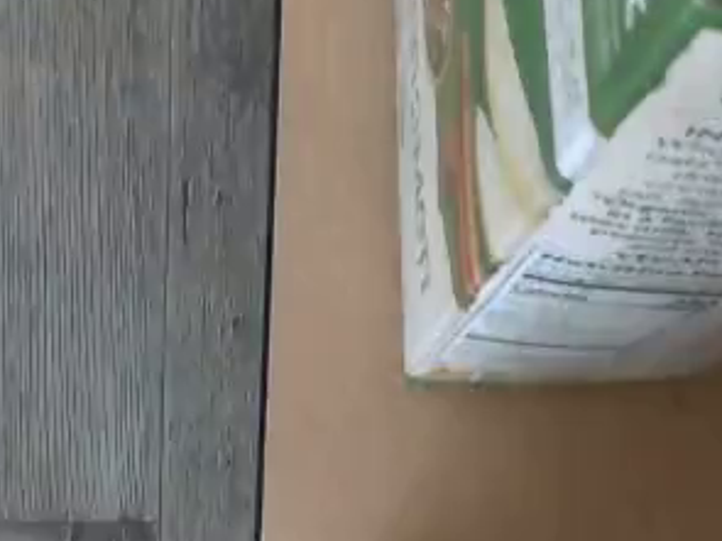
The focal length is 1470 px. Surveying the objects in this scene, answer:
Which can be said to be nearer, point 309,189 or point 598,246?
point 598,246

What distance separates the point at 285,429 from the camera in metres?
0.316

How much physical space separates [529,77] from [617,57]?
1.52 inches

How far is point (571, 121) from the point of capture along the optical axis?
0.162 meters

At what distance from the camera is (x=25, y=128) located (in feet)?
1.348

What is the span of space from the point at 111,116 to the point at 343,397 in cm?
13.3

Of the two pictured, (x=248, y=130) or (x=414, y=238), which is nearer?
(x=414, y=238)

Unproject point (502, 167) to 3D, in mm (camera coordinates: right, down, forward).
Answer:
(19, -14, 199)

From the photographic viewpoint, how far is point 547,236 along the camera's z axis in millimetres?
190

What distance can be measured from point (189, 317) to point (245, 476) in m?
0.046

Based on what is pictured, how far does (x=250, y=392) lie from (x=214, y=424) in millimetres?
13

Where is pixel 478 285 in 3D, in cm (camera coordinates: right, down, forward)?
(1.8, 0.2, 22.6)

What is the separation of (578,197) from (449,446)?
0.150 metres

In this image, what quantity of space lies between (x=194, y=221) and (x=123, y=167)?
24mm

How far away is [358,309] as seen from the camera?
32.3 cm

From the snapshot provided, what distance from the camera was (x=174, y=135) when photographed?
413 millimetres

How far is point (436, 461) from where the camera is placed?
0.315 metres

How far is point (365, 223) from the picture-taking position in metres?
0.327

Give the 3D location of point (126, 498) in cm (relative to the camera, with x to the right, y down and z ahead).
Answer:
(-6.2, 6.0, 38.8)

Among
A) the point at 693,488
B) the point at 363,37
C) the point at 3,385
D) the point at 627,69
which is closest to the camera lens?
the point at 627,69

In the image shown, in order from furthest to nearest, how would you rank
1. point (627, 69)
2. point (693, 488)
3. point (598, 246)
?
point (693, 488) → point (598, 246) → point (627, 69)

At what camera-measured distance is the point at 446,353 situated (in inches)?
11.11
